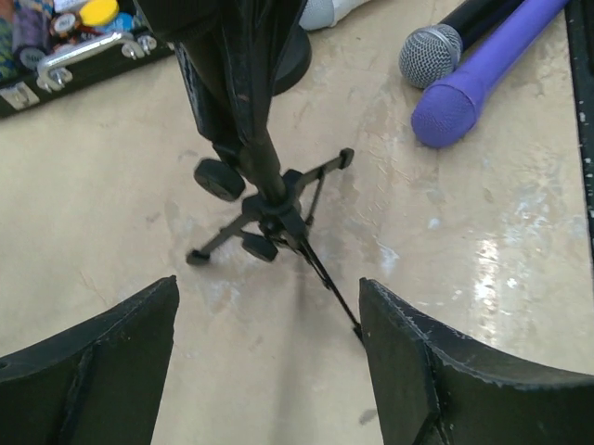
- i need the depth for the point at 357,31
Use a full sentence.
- In this image, the depth of the point at 357,31 is roughly 418 millimetres.
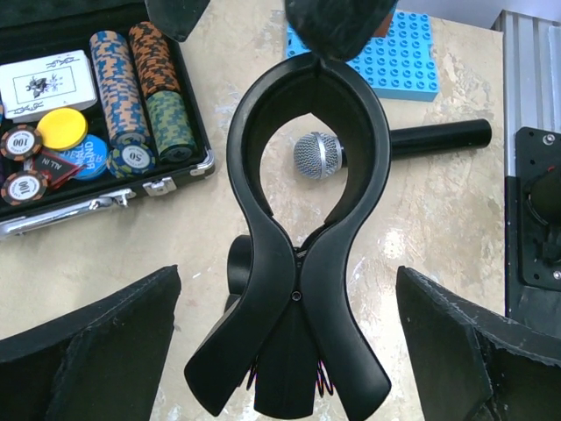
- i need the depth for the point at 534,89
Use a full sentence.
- In this image, the depth of the point at 534,89 is roughly 478 millimetres.
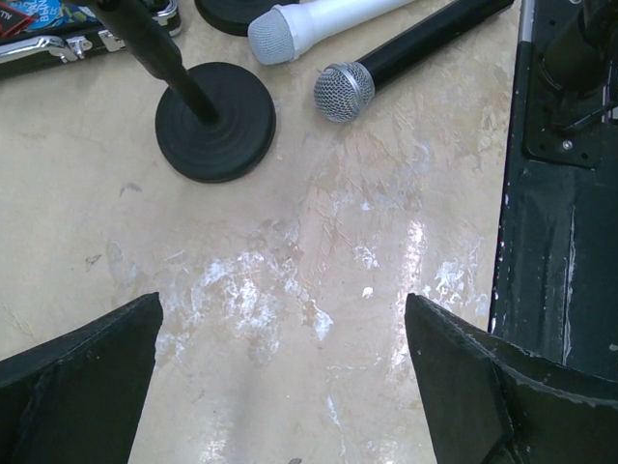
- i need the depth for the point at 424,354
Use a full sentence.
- In this image, the depth of the point at 424,354 is roughly 125 millimetres.
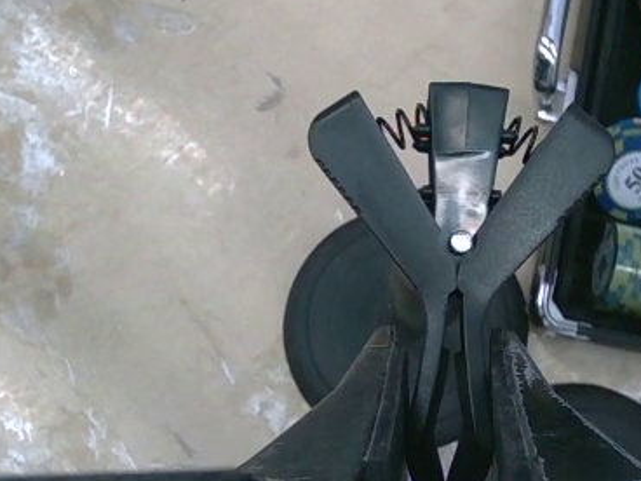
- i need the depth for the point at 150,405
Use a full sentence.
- In this image, the depth of the point at 150,405 is roughly 350 millimetres.
